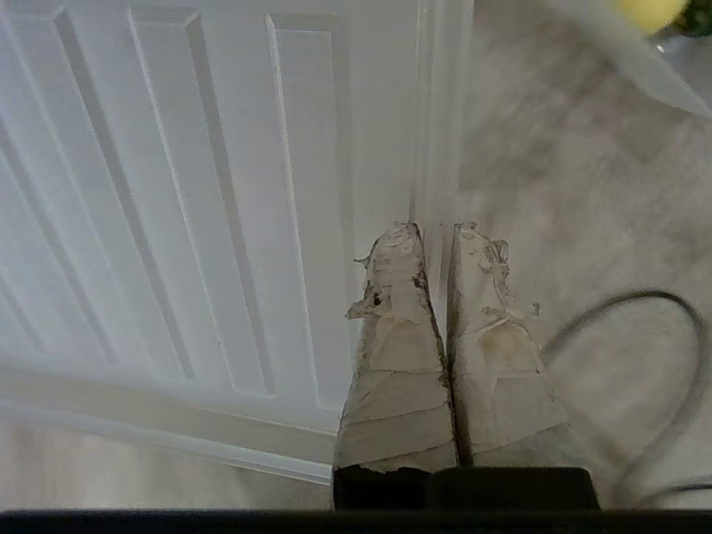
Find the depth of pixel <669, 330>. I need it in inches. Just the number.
17.9
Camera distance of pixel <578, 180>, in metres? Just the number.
0.398
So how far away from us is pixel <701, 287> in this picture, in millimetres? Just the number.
442
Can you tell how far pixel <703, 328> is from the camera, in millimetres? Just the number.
458
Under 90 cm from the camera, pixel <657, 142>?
yes
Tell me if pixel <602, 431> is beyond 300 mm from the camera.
yes
